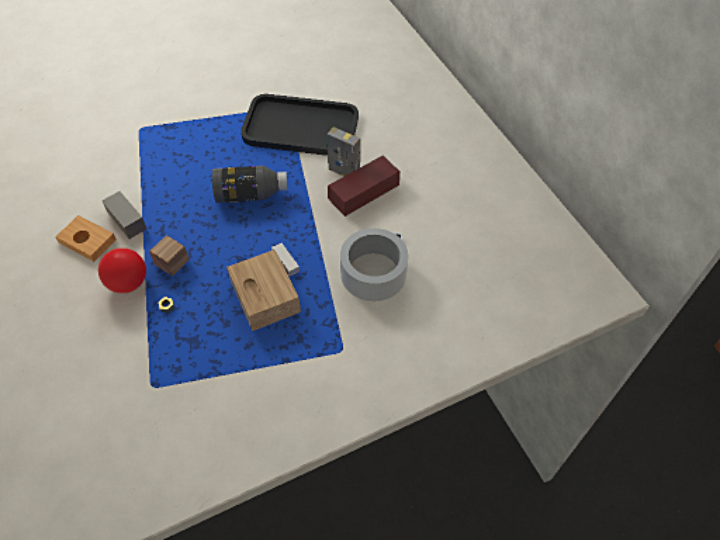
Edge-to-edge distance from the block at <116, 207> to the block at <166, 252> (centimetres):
6.0 centimetres
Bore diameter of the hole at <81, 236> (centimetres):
2.5 centimetres
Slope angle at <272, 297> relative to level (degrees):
1°
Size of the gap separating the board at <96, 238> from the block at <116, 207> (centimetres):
1.5 centimetres
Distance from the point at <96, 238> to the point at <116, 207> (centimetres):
5.8 centimetres
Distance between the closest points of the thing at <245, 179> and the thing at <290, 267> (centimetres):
9.0 centimetres
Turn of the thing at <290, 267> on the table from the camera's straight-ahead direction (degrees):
33°
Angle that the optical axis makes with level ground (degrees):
55°
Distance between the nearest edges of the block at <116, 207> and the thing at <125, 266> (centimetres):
5.1 centimetres
